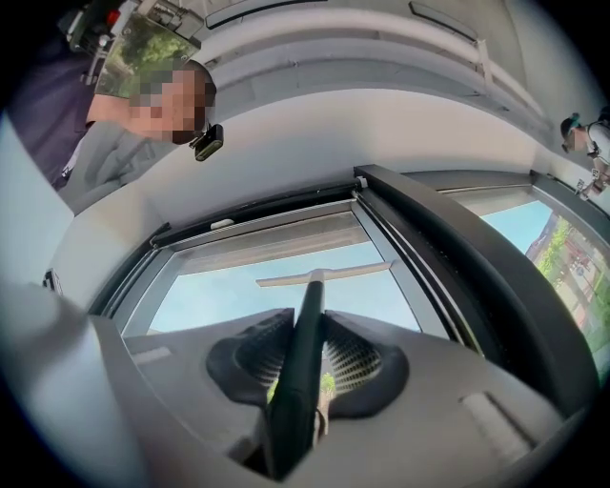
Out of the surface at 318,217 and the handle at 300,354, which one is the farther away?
surface at 318,217
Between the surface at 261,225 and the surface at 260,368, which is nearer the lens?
surface at 260,368
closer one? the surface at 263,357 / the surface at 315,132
surface at 263,357
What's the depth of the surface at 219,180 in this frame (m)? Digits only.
0.440
